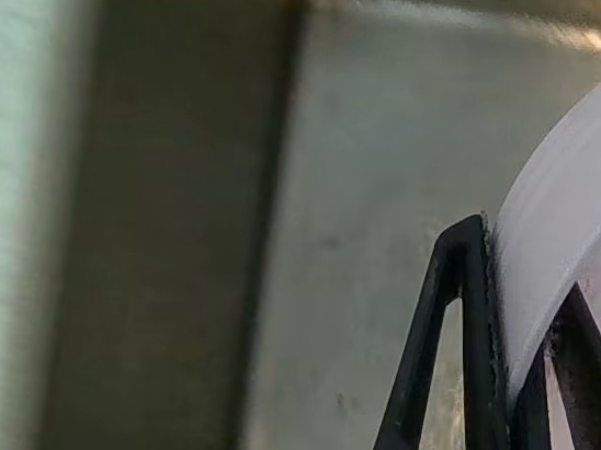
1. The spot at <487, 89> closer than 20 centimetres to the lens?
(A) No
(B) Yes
(A)
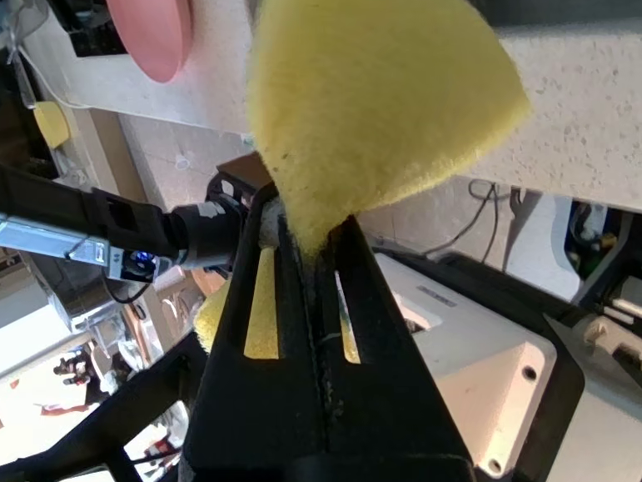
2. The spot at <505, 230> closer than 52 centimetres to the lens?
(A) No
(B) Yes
(A)
